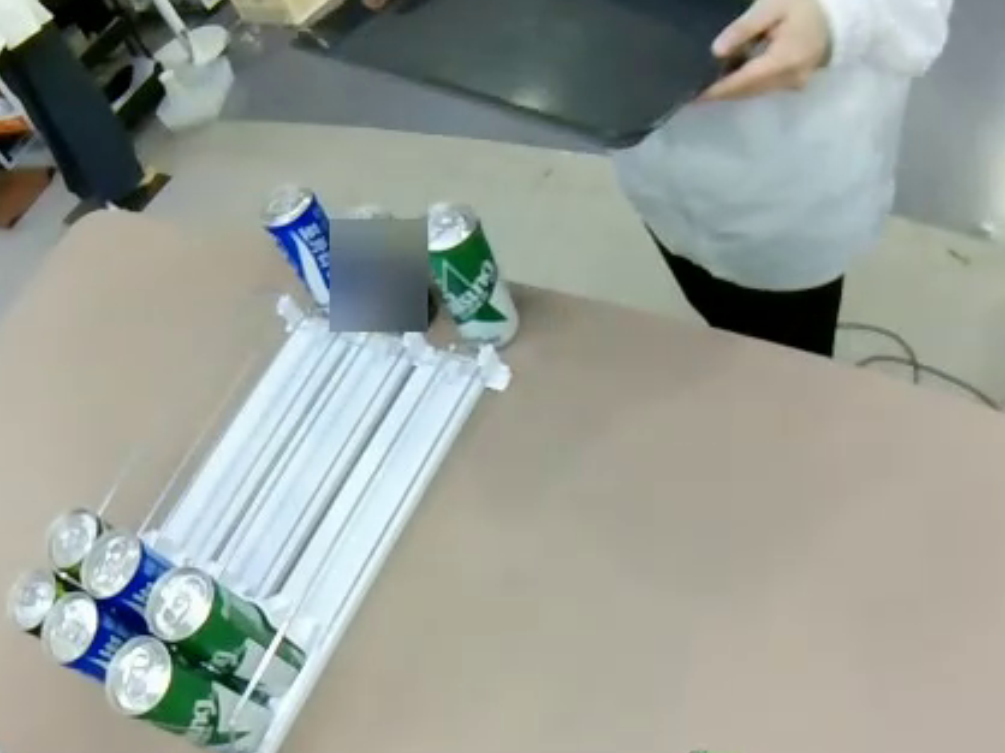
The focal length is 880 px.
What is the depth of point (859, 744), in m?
0.503
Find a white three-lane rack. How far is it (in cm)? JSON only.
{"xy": [294, 511], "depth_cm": 71.2}
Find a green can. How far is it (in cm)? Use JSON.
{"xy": [479, 301], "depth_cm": 68.1}
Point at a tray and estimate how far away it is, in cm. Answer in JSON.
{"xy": [592, 42], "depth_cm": 58.3}
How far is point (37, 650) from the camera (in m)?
0.746
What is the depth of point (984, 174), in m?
1.720
